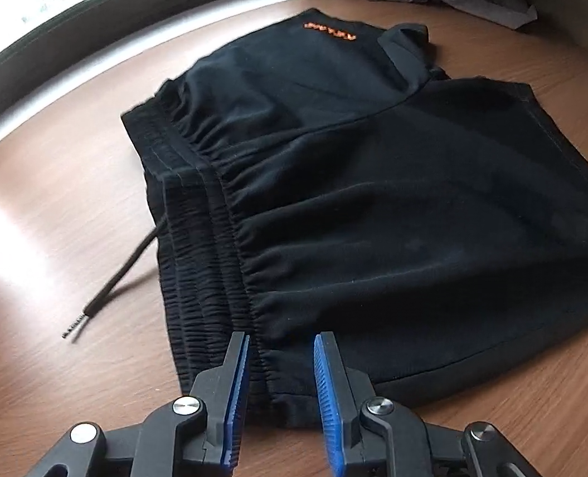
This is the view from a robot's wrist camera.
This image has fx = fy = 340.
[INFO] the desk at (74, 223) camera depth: 21.3 centimeters
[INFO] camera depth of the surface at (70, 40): 39.9 centimeters
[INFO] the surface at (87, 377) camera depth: 14.8 centimeters
